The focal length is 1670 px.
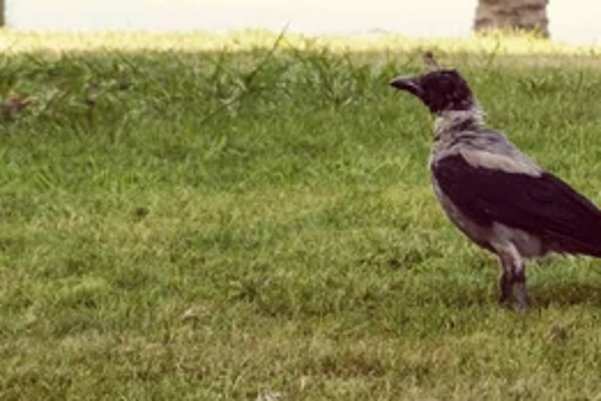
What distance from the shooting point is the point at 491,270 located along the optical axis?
8230mm

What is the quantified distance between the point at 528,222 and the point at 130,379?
6.10 feet

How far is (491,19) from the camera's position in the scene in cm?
1977

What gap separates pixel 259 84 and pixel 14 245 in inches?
183

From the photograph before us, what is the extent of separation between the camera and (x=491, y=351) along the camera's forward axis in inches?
259

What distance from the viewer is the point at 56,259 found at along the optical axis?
8.55m

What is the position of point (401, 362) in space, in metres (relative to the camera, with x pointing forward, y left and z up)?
(6.48, -0.39, -0.63)

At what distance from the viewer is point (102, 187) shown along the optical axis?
1050cm

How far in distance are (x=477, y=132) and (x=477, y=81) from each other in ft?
20.6

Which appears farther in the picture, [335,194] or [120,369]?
[335,194]

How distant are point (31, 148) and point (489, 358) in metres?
6.02

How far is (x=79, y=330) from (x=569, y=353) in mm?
2147

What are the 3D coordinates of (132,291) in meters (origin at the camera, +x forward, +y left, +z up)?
(7.90, 0.79, -0.43)

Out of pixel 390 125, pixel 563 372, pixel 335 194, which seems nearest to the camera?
pixel 563 372

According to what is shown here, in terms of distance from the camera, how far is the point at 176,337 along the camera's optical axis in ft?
22.9

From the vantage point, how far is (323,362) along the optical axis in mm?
6536

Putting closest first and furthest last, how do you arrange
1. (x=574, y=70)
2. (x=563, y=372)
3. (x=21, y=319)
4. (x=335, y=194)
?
1. (x=563, y=372)
2. (x=21, y=319)
3. (x=335, y=194)
4. (x=574, y=70)

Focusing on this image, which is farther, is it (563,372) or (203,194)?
(203,194)

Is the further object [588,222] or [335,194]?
[335,194]

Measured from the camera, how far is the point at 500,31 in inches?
758

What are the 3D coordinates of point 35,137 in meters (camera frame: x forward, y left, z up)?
(12.15, 1.92, 0.46)

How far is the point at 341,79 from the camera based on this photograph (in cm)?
1347

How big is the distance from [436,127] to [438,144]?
15 cm
